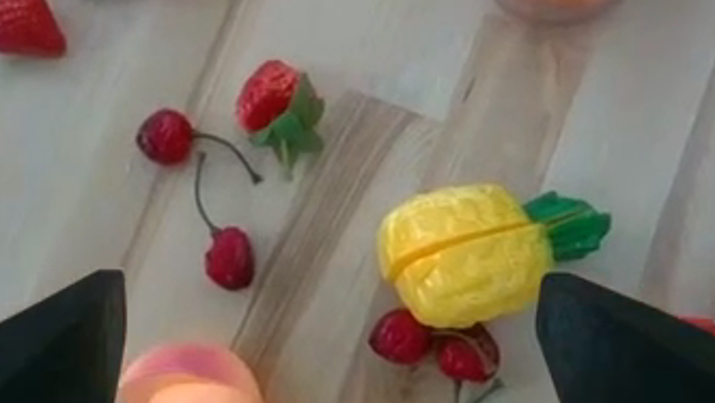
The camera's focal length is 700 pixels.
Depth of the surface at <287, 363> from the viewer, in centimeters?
27.1
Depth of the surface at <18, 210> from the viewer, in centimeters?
28.2
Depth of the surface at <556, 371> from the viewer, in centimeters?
10.6
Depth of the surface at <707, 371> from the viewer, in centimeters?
7.7
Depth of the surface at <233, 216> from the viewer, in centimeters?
27.9
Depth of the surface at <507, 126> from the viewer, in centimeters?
28.1
